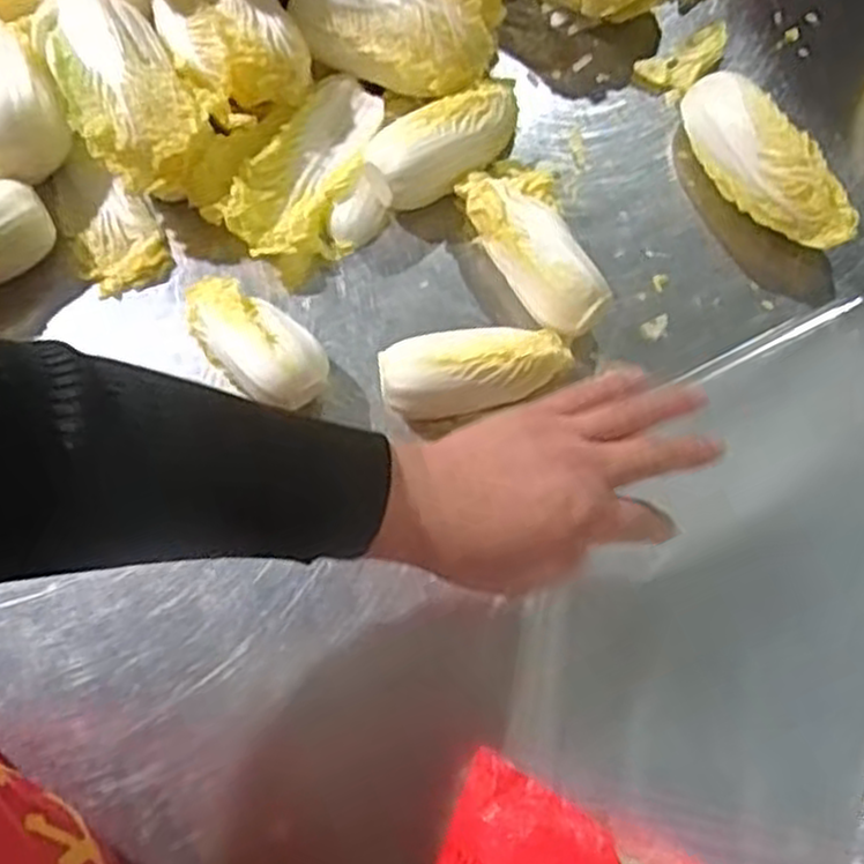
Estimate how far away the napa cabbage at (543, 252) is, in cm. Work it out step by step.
Edge pixels: (488, 172), (575, 338)
True span ≈ 11.0 cm
Span in pixels = √((575 − 488)² + (338 − 172)²) = 187 px
Focal length ≈ 890 px
Depth = focal length × true span ÷ span in pixels = 890 × 11.0 ÷ 187 = 52.4 cm
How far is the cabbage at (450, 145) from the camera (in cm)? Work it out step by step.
Edge pixels: (365, 161), (513, 84)
True span ≈ 10.3 cm
Span in pixels = √((513 − 365)² + (161 − 84)²) = 167 px
Depth = focal length × true span ÷ span in pixels = 890 × 10.3 ÷ 167 = 54.9 cm
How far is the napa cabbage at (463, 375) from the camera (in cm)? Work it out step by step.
Edge pixels: (380, 386), (572, 352)
True span ≈ 11.0 cm
Span in pixels = √((572 − 380)² + (386 − 352)²) = 195 px
Depth = focal length × true span ÷ span in pixels = 890 × 11.0 ÷ 195 = 50.2 cm
